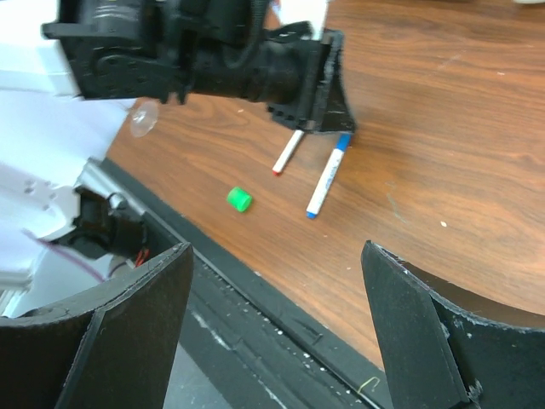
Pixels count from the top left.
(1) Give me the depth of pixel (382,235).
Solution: 37.4 cm.
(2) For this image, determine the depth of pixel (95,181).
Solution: 71.2 cm.
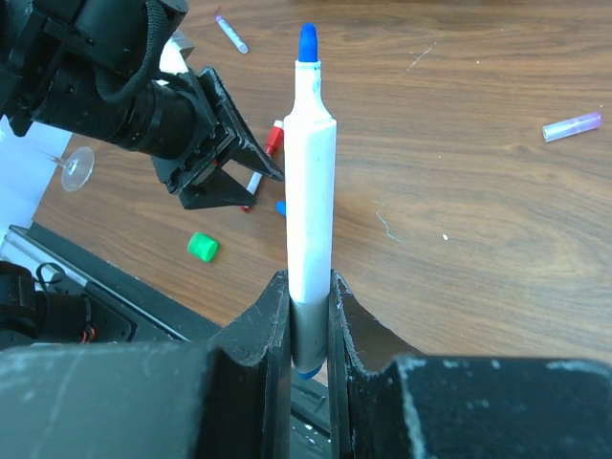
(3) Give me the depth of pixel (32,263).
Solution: 59.8 cm.
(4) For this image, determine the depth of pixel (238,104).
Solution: 48.8 cm.
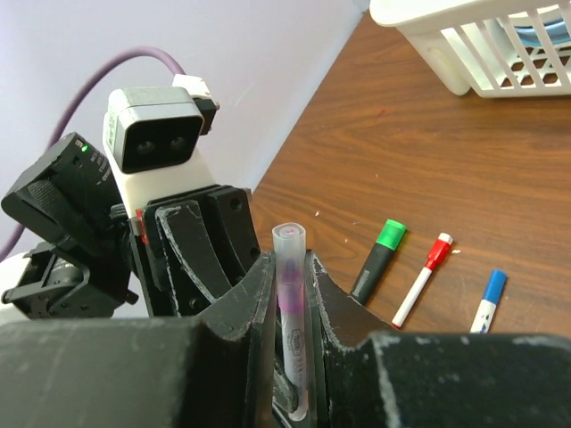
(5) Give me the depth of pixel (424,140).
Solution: 46.4 cm.
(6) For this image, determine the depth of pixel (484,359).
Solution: 3.2 cm.
